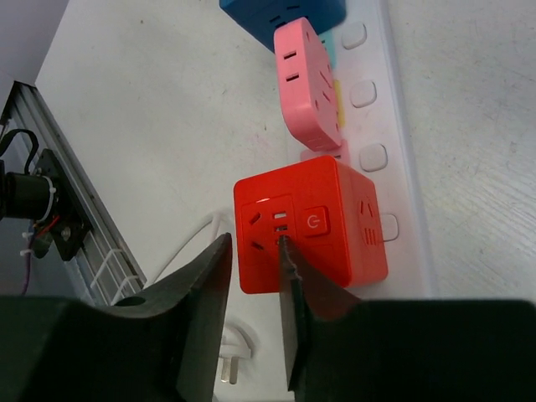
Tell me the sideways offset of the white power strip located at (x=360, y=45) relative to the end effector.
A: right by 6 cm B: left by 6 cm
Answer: A
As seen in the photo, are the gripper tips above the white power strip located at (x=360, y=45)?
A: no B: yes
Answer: A
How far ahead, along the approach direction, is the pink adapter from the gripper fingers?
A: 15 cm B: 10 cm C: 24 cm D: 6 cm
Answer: D
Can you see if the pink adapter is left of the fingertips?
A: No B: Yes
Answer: A
